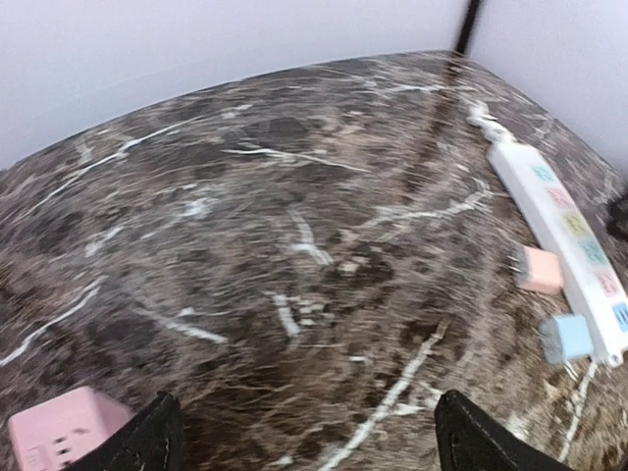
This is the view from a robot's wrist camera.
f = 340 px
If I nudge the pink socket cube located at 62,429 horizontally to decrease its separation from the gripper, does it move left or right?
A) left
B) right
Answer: B
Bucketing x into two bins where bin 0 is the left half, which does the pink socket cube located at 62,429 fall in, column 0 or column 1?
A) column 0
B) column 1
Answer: A
